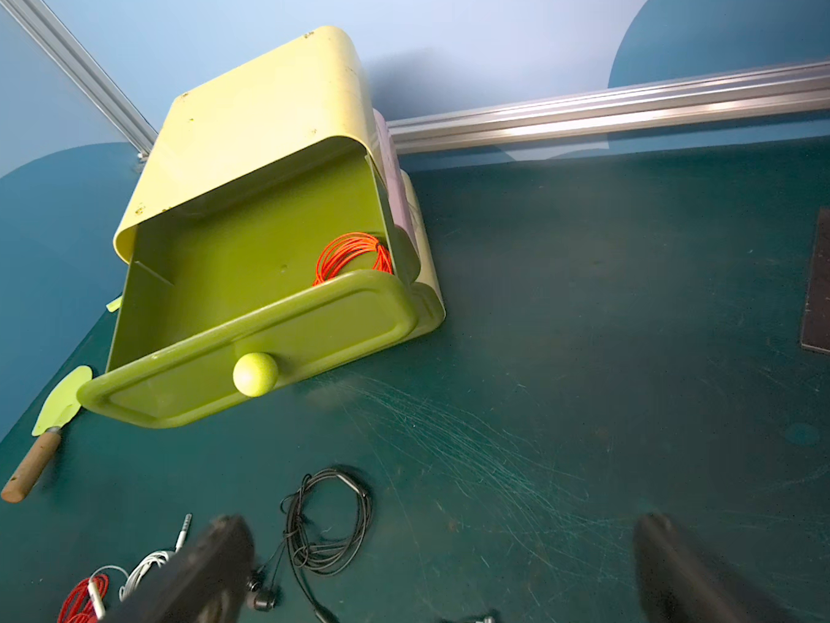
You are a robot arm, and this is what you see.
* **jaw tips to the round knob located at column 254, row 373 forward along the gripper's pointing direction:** 0.132 m
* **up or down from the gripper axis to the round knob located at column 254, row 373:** down
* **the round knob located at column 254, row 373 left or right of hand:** left
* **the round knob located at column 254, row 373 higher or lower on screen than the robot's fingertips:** higher
